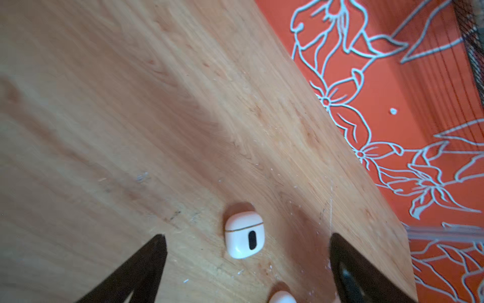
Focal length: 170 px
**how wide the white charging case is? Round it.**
5 cm.

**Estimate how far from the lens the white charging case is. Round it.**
20 cm.

